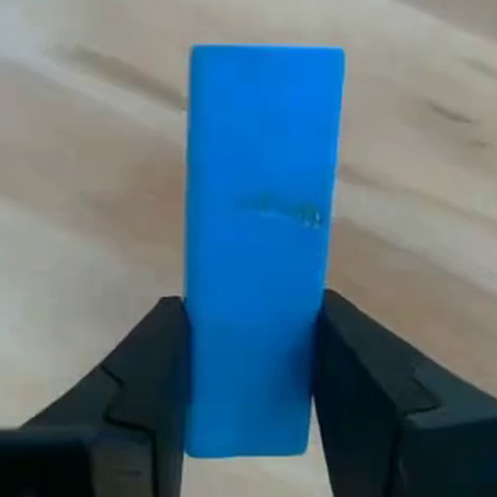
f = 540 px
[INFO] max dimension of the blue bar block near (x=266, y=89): 7.0 cm
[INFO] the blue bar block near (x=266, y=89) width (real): 2.3 cm
